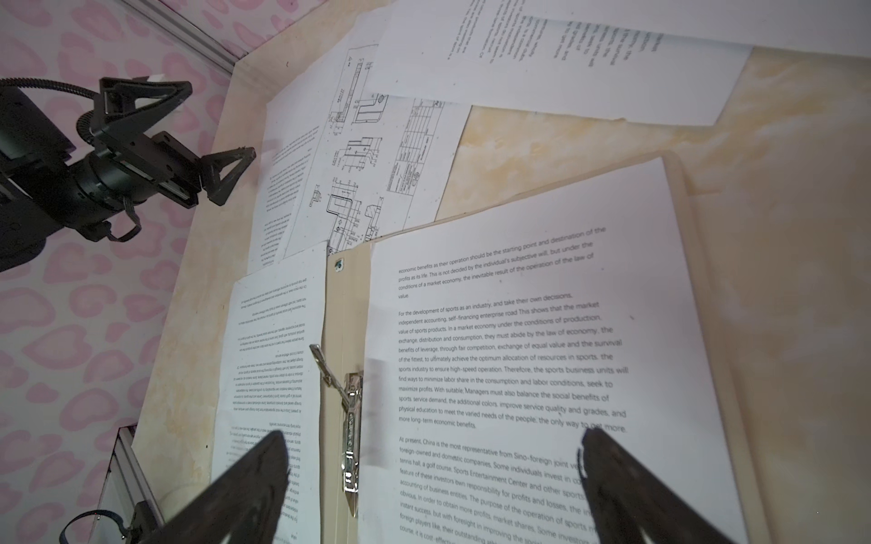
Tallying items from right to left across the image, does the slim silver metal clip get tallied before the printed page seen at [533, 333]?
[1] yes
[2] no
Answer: [2] no
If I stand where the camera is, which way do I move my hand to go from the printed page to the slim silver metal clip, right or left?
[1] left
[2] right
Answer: [1] left
